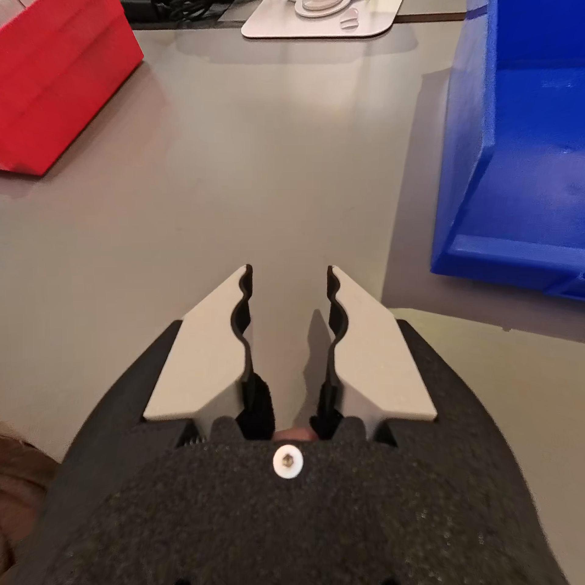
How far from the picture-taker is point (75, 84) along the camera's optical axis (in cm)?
31.9

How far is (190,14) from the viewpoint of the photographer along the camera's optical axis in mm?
433

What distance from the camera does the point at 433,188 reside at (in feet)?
0.709

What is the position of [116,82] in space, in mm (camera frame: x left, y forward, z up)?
(262, 366, 313)

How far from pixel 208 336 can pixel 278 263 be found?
133 millimetres

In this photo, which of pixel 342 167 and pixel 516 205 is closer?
pixel 516 205

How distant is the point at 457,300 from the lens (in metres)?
0.175

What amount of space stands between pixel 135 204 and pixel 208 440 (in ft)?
0.931

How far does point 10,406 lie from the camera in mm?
196

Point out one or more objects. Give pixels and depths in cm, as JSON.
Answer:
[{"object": "pale flat mat", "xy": [320, 25], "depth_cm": 34.9}, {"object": "blue bin", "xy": [522, 158], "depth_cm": 21.1}]

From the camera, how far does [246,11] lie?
414mm

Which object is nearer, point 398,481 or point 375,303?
point 398,481

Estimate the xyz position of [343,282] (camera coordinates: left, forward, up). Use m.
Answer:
(-0.024, 0.115, 0.005)

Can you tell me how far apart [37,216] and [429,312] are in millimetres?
420

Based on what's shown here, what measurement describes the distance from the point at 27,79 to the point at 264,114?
10.42 inches

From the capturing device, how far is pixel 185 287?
0.215 meters

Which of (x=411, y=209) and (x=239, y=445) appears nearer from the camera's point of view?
(x=239, y=445)

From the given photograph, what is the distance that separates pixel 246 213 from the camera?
238mm
